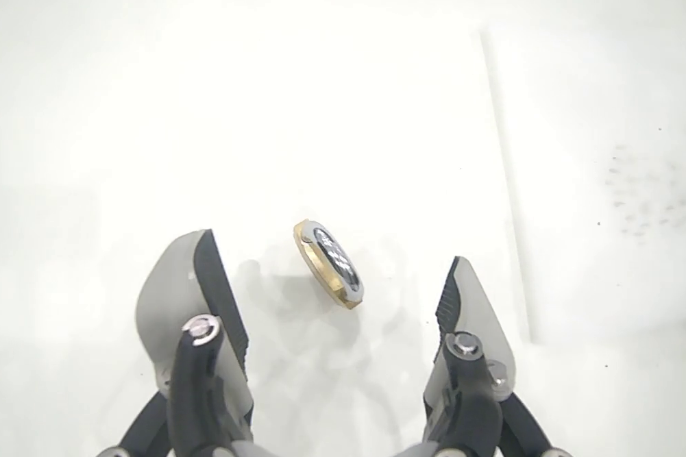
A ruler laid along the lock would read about 4 cm.
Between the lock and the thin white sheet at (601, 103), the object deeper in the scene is the thin white sheet.
